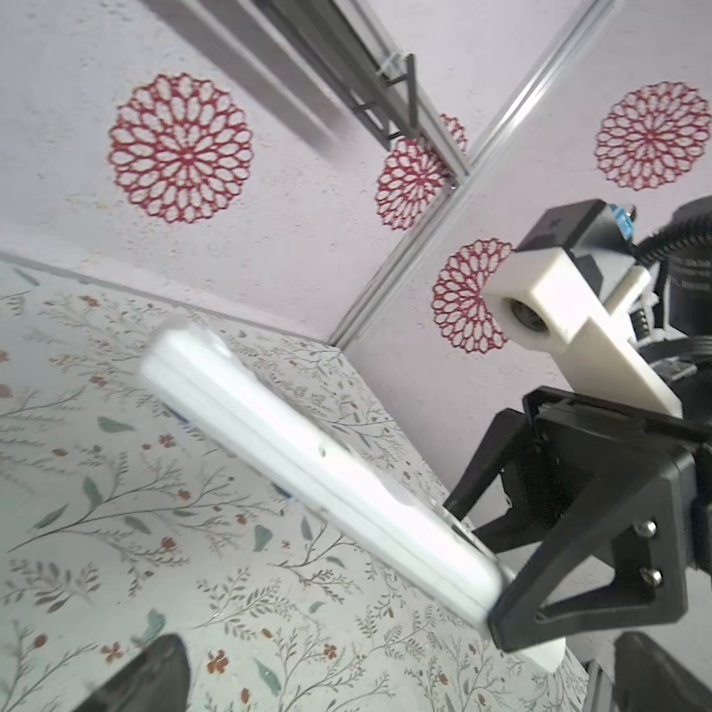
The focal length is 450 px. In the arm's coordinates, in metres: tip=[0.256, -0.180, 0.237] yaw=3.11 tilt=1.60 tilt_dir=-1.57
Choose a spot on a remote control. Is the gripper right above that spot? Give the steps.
Remote control: at (303, 467)
Where the gripper would land: below the picture
Gap right in the picture ≈ -0.034 m
Gap up in the picture ≈ 0.034 m
Picture right, in the arm's axes = (cos(yaw), sin(yaw)) = (cos(3.11), sin(3.11)) = (-1.000, 0.032)
Picture up, in the arm's axes = (-sin(yaw), cos(yaw)) = (-0.032, -1.000)
Move = gap right × picture right + gap up × picture up = -0.034 × (-1.000, 0.032) + 0.034 × (-0.032, -1.000) = (0.033, -0.035) m
New position = tip + move = (0.256, -0.180) + (0.033, -0.035) = (0.289, -0.215) m
Length of the move = √(0.033² + (-0.035)²) = 0.048 m
Lined up (within 0.02 m)? 0.048 ≥ 0.02, so no
